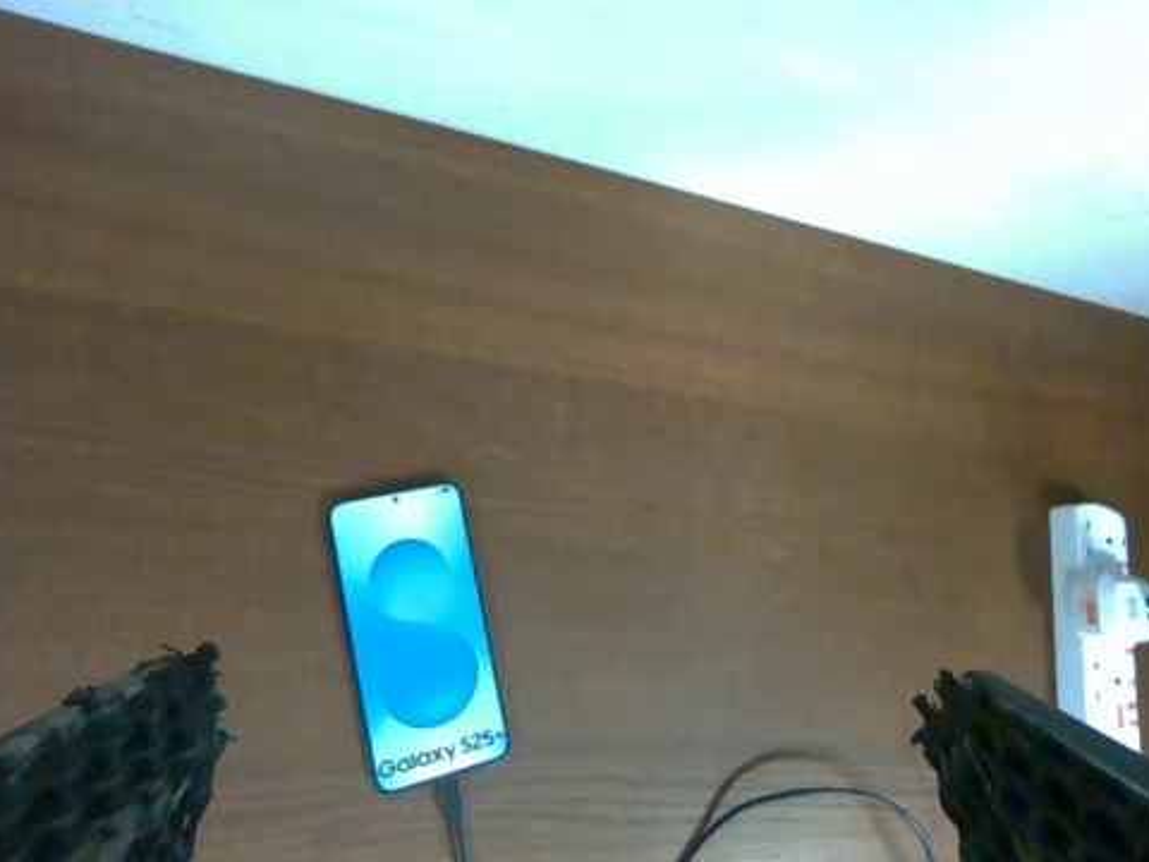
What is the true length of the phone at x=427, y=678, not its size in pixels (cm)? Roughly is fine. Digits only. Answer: 16
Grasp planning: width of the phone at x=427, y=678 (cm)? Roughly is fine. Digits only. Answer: 7
